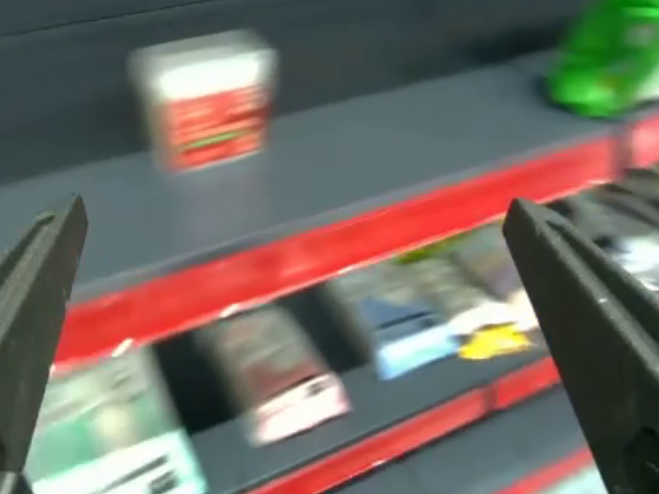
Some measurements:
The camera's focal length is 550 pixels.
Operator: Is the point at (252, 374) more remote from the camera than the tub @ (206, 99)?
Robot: Yes
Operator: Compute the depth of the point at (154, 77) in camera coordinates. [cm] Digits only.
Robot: 39.7
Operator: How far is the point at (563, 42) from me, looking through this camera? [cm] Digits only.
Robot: 64.9
